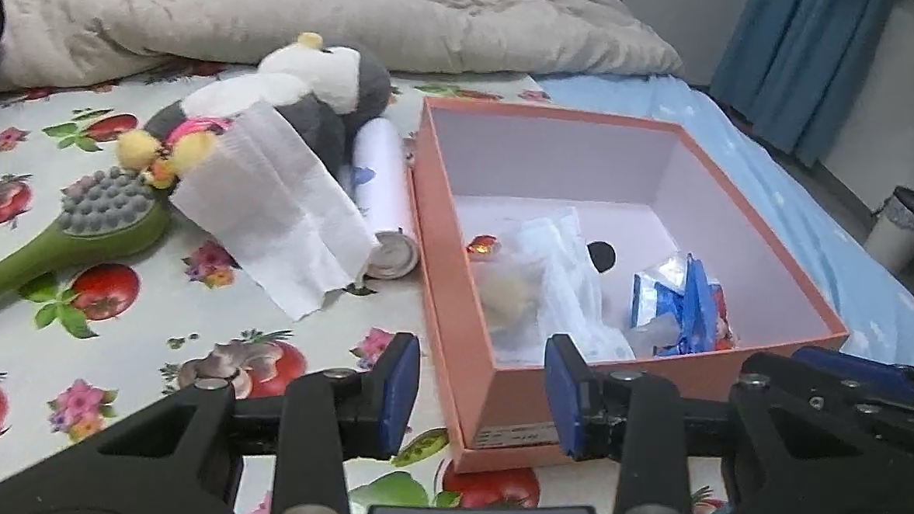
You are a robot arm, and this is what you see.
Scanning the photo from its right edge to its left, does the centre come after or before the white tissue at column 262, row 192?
before
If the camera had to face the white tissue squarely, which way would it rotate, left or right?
left
